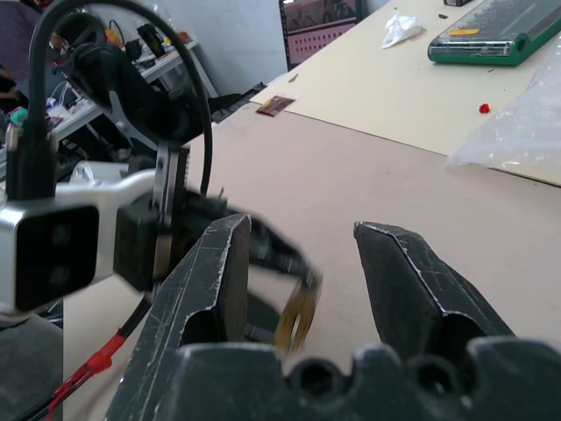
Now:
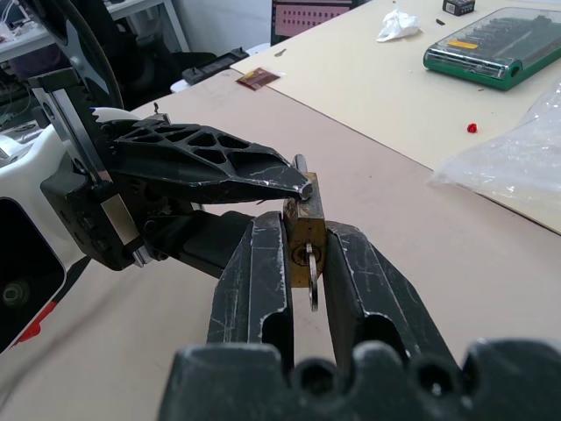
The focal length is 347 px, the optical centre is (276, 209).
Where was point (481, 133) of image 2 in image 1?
[493, 111]
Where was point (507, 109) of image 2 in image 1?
[518, 83]
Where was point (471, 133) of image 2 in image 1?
[483, 114]
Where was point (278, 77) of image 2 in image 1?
[293, 100]
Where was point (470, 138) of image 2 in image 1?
[482, 118]
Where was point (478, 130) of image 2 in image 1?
[490, 109]
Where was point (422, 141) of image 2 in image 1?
[435, 131]
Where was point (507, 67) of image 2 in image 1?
[512, 43]
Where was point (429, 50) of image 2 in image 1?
[431, 44]
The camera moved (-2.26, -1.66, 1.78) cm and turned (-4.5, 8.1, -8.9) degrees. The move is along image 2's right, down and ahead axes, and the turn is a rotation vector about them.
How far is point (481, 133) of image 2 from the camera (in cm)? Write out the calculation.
Match in image 1: (493, 111)
Lens distortion: small
Without the rotation = (493, 111) rotated by (4.5, -8.1, 8.9) degrees = (447, 119)
Shift in x = 447 − 481 = -34 px
Pixels from centre = 447 − 276 = 171 px
Depth = (focal length × move right − pixels from centre × move ahead) / shift = (347 × (-2.26) − 171 × 1.78) / (-34) = (-784.22 − 304.38) / (-34) = -1088.6 / (-34) = 32.0 cm
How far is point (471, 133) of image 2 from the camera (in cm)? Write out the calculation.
Match in image 1: (483, 114)
Lens distortion: small
Without the rotation = (483, 114) rotated by (4.5, -8.1, 8.9) degrees = (438, 120)
Shift in x = 438 − 471 = -33 px
Pixels from centre = 438 − 276 = 162 px
Depth = (focal length × move right − pixels from centre × move ahead) / shift = (347 × (-2.26) − 162 × 1.78) / (-33) = (-784.22 − 288.36) / (-33) = -1072.58 / (-33) = 32.5 cm
